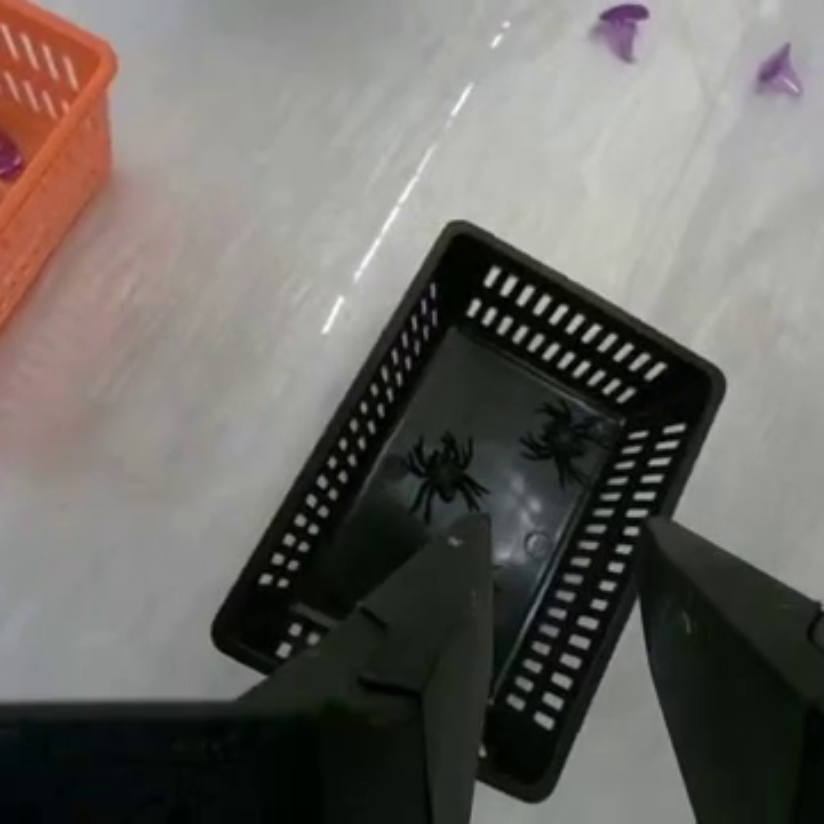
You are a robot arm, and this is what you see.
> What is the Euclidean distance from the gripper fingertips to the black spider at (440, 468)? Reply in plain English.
Straight-line range from the fingertips to the black spider at (440, 468): 7.0 inches.
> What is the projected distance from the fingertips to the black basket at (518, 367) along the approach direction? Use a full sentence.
Moving straight along its axis, the tool tip reaches the level of the black basket at (518, 367) after 7.5 inches.
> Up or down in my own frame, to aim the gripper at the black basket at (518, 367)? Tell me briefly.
Move the gripper down.
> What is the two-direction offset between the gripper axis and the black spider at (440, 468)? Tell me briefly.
It's 1.3 inches to the left and 2.3 inches down.
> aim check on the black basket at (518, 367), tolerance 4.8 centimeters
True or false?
true
